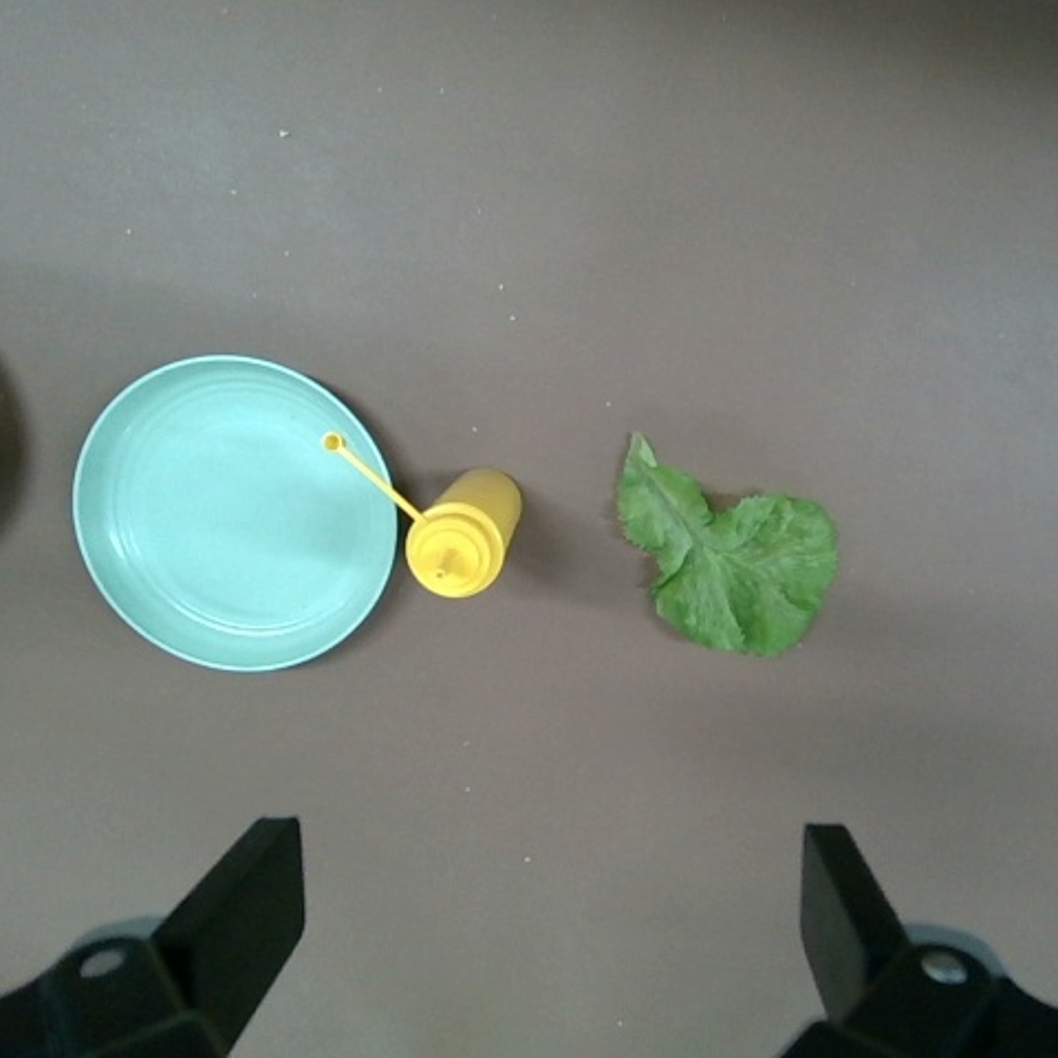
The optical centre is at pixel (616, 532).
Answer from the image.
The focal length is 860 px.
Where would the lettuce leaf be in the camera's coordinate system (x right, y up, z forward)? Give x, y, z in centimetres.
(8.5, -3.0, 55.7)
